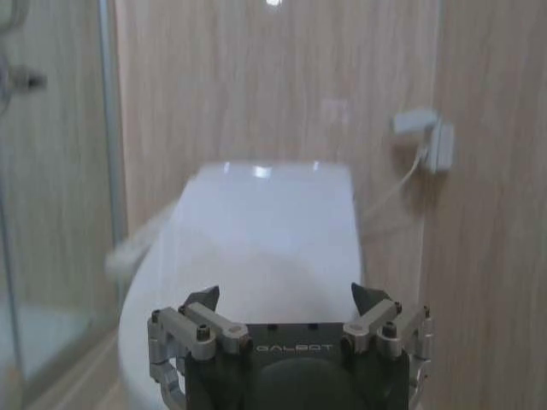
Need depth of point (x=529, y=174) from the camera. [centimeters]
about 48.2 cm

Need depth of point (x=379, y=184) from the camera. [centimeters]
about 94.0 cm

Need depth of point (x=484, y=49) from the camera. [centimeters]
about 62.4 cm

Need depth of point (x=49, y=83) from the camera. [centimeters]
about 78.7 cm

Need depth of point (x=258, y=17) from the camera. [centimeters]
about 90.9 cm

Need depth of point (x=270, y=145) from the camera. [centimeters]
about 95.4 cm

